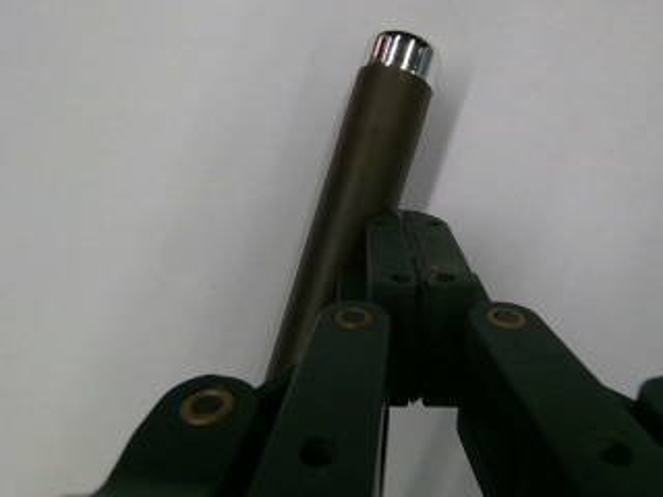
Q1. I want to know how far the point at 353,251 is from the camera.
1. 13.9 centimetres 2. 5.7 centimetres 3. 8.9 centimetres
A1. 3.

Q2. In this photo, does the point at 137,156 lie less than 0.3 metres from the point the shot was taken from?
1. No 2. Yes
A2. 2.

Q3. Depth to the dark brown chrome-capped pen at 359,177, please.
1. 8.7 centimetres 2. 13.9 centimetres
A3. 1.

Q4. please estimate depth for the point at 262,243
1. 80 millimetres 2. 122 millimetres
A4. 2.

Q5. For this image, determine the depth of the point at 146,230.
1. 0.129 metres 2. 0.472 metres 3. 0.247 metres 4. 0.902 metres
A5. 1.

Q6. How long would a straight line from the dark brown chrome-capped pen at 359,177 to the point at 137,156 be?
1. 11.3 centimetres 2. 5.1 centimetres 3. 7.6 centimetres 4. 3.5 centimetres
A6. 3.

